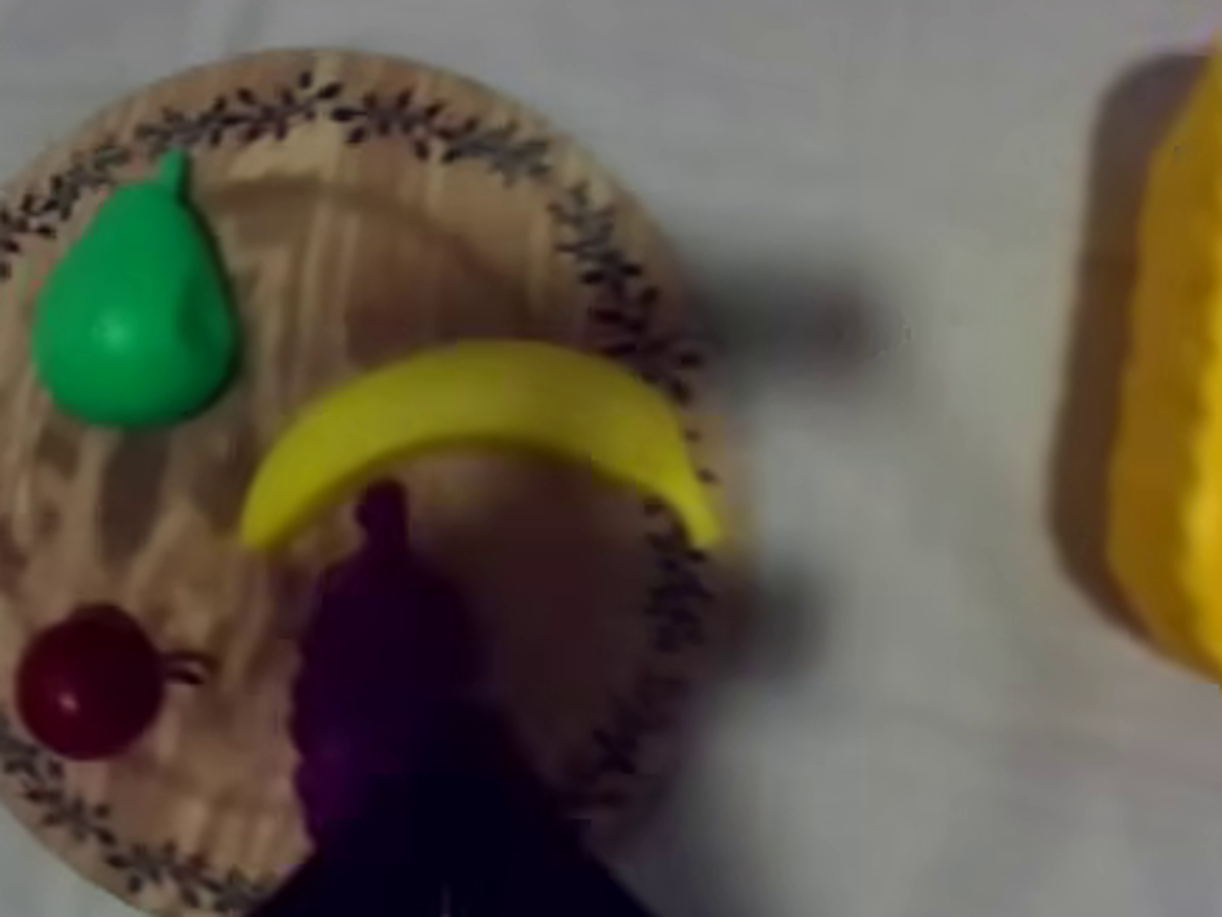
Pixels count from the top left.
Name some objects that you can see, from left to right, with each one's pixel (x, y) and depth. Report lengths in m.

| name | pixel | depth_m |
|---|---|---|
| red toy cherry | [88, 685] | 0.326 |
| green toy pear | [135, 326] | 0.318 |
| yellow toy banana | [564, 402] | 0.311 |

